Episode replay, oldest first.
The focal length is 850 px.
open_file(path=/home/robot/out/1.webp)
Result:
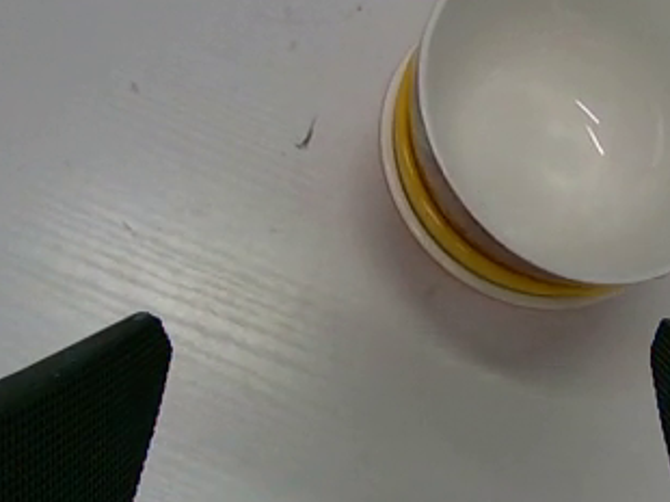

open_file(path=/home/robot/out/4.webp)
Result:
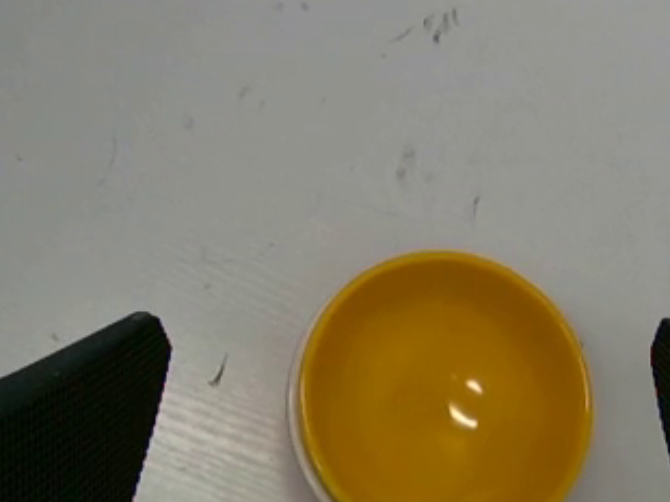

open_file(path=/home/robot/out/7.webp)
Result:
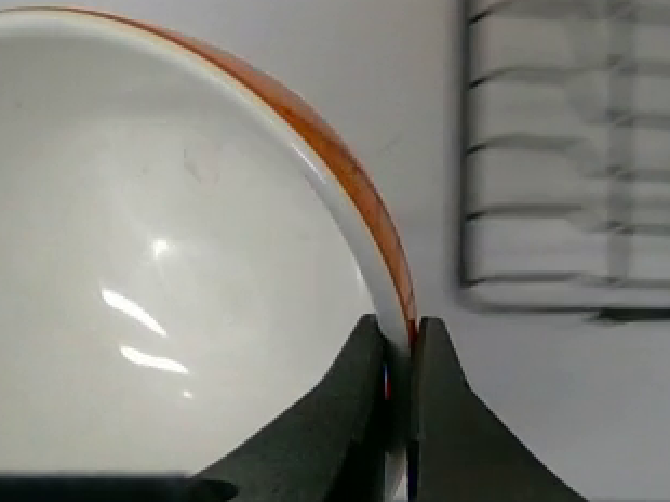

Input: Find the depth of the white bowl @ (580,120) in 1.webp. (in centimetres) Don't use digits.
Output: Thirty centimetres.
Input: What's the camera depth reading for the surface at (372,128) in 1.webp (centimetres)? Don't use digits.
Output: Thirty-five centimetres.
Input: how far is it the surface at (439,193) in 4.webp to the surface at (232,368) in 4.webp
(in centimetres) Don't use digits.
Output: Thirteen centimetres.
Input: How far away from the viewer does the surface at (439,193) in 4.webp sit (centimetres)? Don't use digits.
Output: Forty-one centimetres.
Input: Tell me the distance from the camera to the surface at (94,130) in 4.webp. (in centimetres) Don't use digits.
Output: Forty-one centimetres.
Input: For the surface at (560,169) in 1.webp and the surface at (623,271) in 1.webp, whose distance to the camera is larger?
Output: The surface at (560,169) in 1.webp.
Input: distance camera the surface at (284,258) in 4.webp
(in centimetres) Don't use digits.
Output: Thirty-nine centimetres.
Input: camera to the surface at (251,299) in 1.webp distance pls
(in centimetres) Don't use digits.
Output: Thirty-three centimetres.
